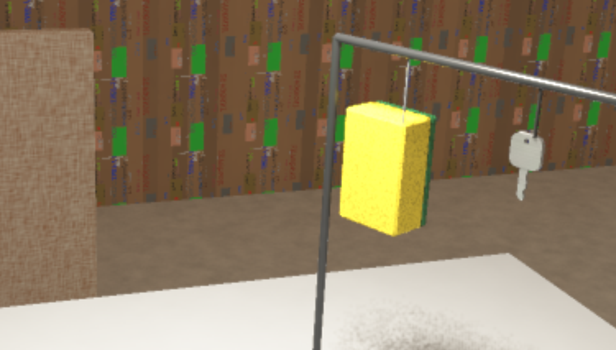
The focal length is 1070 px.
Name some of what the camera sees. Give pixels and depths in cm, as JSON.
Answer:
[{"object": "sponge", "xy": [386, 166], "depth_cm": 81.7}, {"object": "key", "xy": [526, 156], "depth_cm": 73.4}]

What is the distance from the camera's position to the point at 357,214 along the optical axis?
2.782 feet

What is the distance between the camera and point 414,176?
32.44 inches

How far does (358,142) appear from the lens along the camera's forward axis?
83.2 cm

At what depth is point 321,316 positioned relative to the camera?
0.900m
